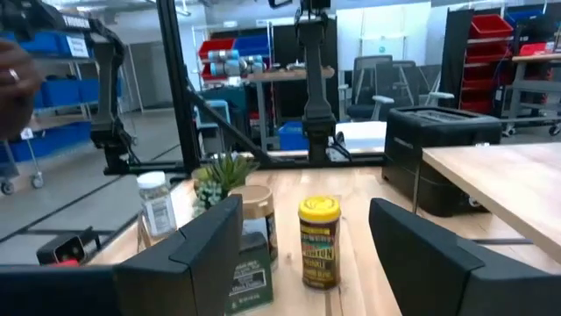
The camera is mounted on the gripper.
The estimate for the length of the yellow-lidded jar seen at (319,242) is 11 centimetres.
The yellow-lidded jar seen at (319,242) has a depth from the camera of 33 centimetres.
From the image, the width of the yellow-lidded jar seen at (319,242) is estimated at 4 centimetres.
